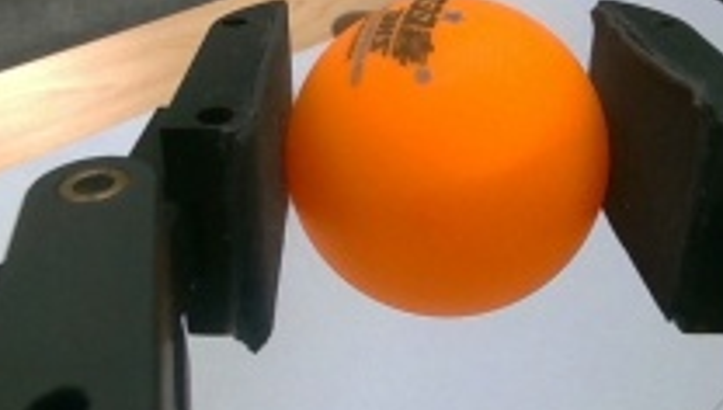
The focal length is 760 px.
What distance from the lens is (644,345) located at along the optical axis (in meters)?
0.35

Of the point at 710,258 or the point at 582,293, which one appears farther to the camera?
the point at 582,293

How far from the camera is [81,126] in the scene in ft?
1.44

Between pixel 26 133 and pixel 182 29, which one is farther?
pixel 182 29

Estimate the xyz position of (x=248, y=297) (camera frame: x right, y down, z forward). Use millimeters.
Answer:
(-13, 11, 90)

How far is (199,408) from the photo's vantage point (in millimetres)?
310

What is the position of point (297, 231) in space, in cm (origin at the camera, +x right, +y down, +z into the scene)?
(-3.1, 1.2, 37.5)

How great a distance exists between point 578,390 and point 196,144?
0.29 meters

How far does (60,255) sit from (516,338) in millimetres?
301

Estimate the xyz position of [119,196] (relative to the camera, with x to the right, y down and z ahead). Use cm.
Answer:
(-2.4, -0.1, 7.5)

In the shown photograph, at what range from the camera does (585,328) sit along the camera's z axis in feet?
1.17

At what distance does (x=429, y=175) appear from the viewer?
3.64 inches

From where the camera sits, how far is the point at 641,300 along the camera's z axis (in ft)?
1.22

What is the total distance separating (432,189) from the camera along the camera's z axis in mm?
93

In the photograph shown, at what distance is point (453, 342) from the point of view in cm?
34.3

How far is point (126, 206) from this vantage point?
74 mm

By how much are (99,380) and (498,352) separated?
0.30 metres

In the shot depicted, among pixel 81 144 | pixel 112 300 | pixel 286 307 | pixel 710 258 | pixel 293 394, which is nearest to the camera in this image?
pixel 112 300

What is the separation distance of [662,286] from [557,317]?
0.28 m

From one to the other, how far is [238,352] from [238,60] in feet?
0.82

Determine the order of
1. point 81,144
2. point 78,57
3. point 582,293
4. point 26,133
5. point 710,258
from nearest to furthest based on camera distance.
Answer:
point 710,258
point 582,293
point 81,144
point 26,133
point 78,57

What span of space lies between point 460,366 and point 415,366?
0.02 meters

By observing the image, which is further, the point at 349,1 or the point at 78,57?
the point at 349,1
